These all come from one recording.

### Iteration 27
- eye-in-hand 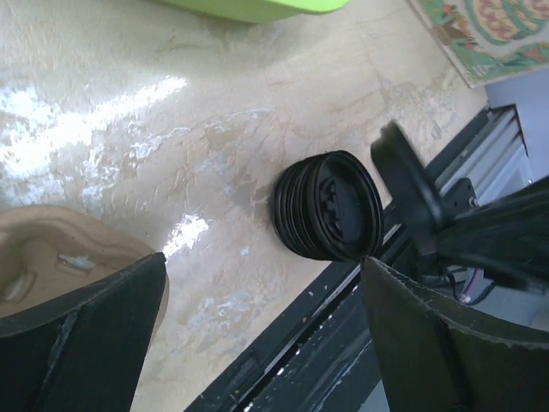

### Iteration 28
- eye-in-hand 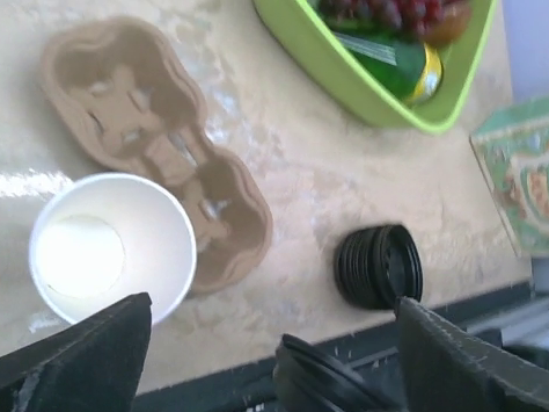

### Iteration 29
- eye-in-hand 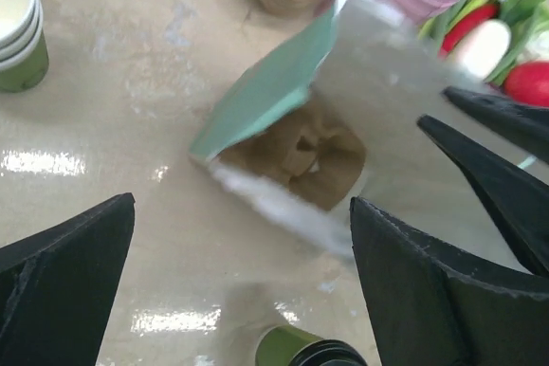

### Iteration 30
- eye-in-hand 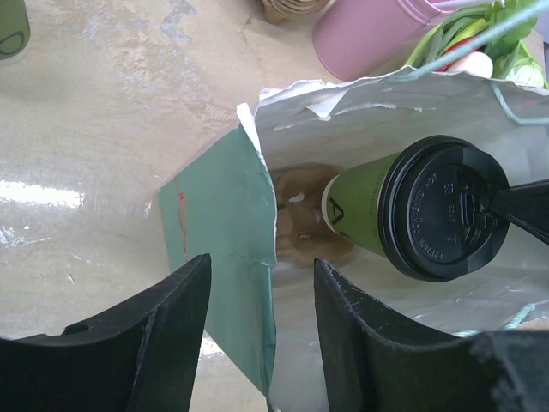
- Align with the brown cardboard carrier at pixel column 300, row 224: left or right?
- Right
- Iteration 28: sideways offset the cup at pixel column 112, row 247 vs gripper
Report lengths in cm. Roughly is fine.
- 13 centimeters to the left
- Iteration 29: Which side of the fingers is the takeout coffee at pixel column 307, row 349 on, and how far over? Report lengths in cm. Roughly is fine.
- 5 centimeters to the right
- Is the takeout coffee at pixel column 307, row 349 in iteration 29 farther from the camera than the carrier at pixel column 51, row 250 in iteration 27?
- Yep
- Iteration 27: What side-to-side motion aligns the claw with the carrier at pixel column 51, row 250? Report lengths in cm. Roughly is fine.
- 13 centimeters to the left
